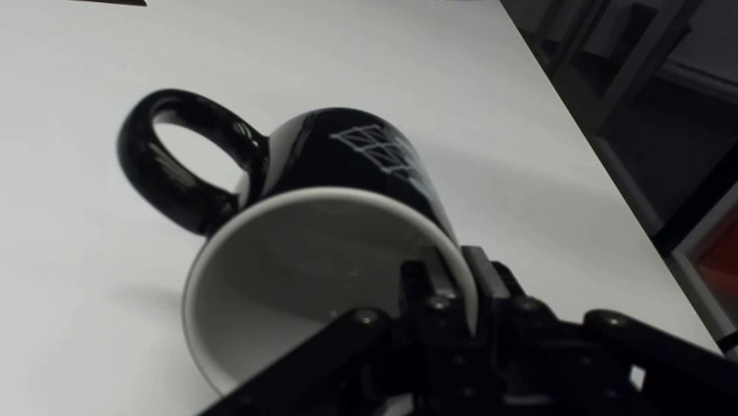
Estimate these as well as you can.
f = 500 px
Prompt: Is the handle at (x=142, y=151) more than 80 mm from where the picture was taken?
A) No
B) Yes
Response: B)

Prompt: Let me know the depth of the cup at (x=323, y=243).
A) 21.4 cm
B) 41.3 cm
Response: A)

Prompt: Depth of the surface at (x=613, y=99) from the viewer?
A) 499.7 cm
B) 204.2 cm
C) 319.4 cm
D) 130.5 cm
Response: C)

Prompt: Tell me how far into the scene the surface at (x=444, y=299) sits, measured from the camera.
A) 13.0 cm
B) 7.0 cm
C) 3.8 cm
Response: A)

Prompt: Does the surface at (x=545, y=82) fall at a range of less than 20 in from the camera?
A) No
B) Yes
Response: A)

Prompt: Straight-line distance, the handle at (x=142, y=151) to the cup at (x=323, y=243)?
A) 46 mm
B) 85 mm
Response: B)

